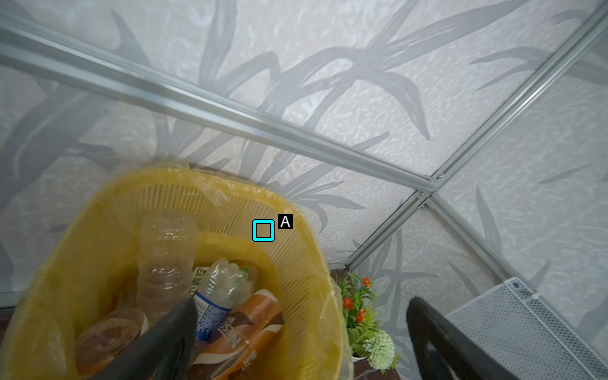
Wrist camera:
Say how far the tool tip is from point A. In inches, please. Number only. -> 10.6
